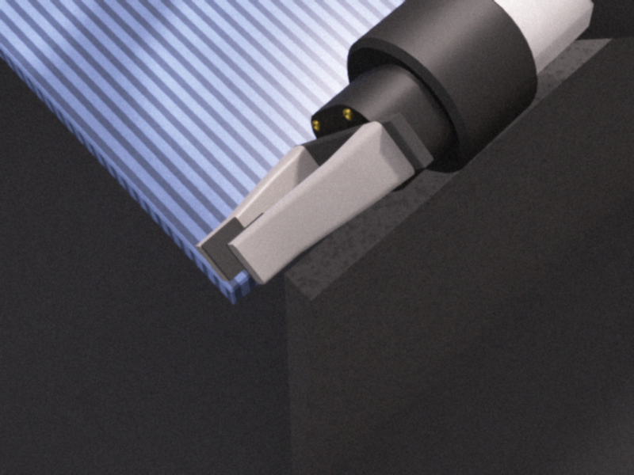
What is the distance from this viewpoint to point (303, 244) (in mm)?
351

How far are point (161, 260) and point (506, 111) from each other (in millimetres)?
1002

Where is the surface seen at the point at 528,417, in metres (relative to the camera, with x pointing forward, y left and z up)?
(1.261, -0.290, -0.247)

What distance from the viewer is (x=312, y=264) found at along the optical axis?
0.475 m

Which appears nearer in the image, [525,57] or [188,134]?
[525,57]

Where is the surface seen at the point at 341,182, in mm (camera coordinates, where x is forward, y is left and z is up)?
(346, -9, 21)

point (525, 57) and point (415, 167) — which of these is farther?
point (525, 57)

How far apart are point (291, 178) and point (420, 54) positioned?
0.084 metres

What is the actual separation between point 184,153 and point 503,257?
0.336 m

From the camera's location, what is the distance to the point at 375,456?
4.055 ft

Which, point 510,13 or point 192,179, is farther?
point 192,179

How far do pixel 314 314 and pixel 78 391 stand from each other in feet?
2.802

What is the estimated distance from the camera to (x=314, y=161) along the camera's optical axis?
42.1 centimetres

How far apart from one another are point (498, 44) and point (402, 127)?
0.070 metres

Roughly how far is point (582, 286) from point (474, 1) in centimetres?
102.0

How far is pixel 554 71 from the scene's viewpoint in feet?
1.719

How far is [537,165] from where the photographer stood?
654 millimetres

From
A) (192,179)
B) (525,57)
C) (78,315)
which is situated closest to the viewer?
(525,57)

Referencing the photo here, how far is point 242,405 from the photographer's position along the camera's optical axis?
1.260 m

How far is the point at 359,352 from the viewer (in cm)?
68.1

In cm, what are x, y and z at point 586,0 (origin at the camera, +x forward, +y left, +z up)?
(41.3, -12.1, 10.7)

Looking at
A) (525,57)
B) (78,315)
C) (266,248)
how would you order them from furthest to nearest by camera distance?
1. (78,315)
2. (525,57)
3. (266,248)

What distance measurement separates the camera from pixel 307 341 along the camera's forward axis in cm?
53.5
